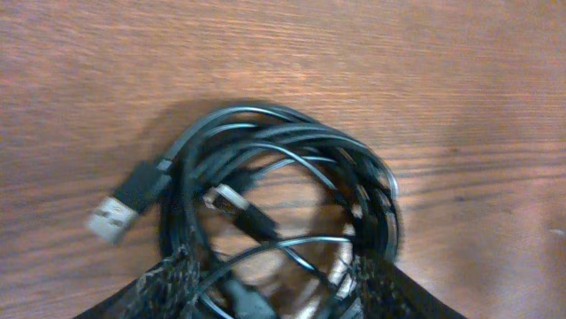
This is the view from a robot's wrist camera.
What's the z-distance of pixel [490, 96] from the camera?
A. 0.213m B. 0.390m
A
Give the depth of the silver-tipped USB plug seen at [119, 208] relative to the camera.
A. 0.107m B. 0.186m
A
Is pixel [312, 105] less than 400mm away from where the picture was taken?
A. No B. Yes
B
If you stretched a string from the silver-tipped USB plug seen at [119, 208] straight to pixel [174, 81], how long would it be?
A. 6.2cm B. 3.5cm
A
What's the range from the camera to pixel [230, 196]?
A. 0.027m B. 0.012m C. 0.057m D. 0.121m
D
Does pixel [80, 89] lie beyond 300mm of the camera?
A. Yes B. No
B
